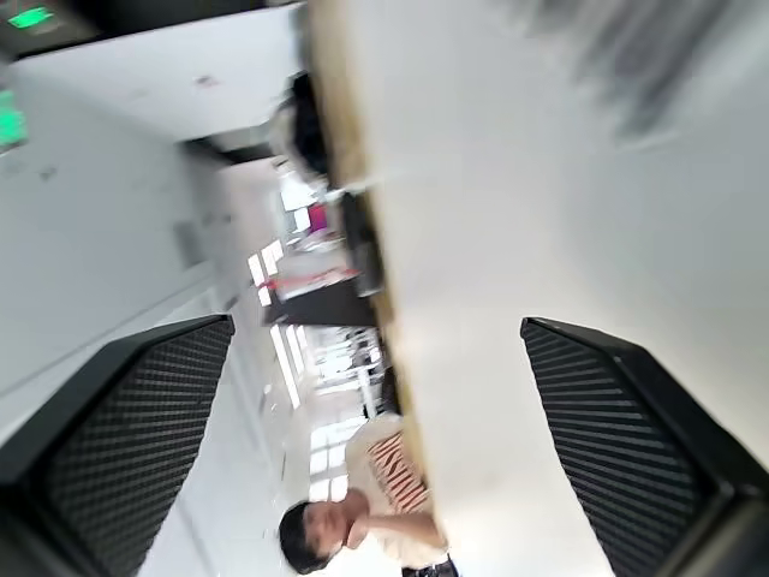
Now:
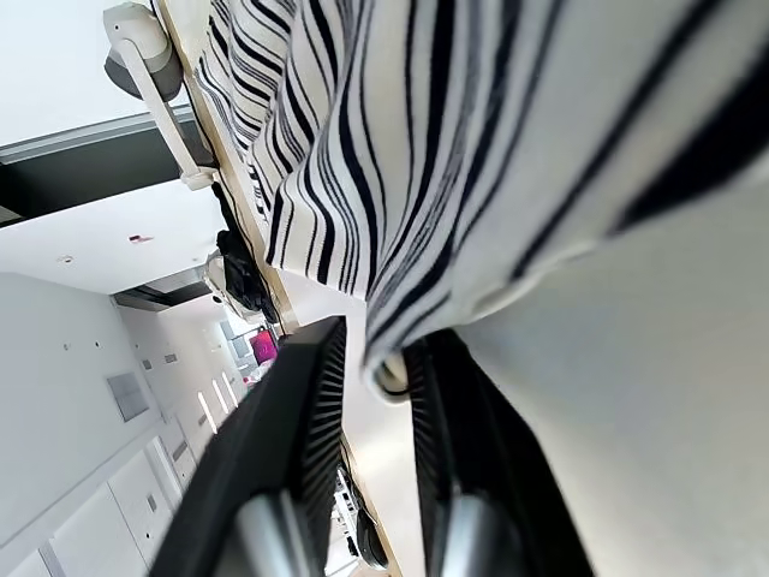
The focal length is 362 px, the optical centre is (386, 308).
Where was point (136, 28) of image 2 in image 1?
out of view
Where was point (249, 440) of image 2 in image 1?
on the gripper
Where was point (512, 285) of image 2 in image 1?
out of view
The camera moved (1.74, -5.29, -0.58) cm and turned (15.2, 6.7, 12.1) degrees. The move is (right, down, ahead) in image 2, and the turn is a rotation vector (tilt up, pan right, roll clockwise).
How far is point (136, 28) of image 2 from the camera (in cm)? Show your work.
In image 1: out of view, so can't triangulate
Estimated depth ~ 51.7 cm
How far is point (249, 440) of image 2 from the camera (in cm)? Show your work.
In image 1: it moves with the camera, so can't triangulate
Estimated depth ~ 6.1 cm
